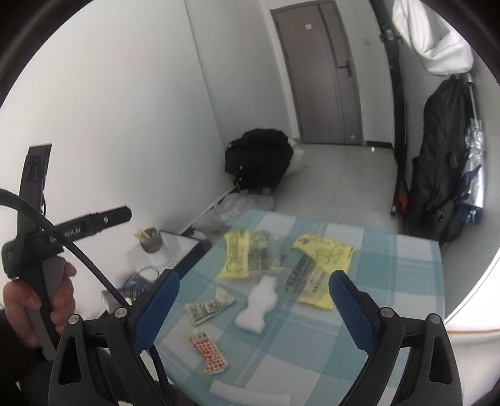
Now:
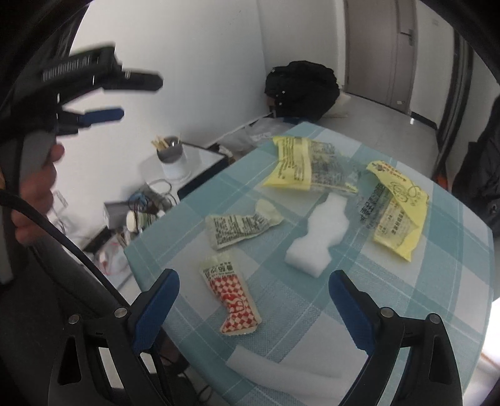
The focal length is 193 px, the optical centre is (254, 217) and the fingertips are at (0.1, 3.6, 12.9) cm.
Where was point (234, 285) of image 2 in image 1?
[208, 345]
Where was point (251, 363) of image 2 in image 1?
[225, 390]
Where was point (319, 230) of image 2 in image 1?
[255, 304]
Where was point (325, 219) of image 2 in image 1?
[259, 295]
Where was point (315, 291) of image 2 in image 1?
[260, 342]
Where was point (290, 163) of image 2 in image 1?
[234, 258]
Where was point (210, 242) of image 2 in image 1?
[190, 321]
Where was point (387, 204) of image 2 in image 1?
[309, 270]
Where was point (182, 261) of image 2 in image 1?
[175, 334]
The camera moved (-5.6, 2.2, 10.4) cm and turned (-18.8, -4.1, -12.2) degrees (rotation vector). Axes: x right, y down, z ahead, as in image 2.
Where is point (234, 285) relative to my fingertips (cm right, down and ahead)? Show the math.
Match in image 1: (208, 345)
Lens distortion: too large to triangulate
Depth ~ 16.2 cm
Right of the camera ~ -1.8 cm
Down from the camera ~ 6.0 cm
Offset = (right, down, depth) - fingertips = (-1.8, 6.0, 16.2) - (0.1, 3.6, 12.9) = (-1.9, 2.4, 3.3) cm
Would the fingertips close on that exact spot? no
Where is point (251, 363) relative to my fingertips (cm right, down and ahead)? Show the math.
Match in image 1: (225, 390)
Lens distortion: too large to triangulate
Depth ~ 11.6 cm
Right of the camera ~ -0.2 cm
Down from the camera ~ 11.2 cm
Offset = (right, down, depth) - fingertips = (-0.2, 11.2, 11.6) - (0.1, 3.6, 12.9) = (-0.3, 7.6, -1.3) cm
Would the fingertips close on that exact spot? no
